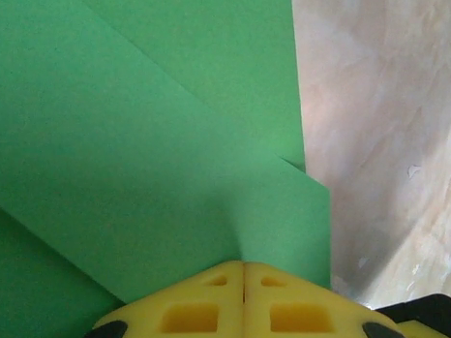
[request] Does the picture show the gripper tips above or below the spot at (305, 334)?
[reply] Above
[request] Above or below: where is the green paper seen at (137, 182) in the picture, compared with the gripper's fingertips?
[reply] Above
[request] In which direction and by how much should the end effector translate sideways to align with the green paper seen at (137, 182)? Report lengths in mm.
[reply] Left by 19 mm
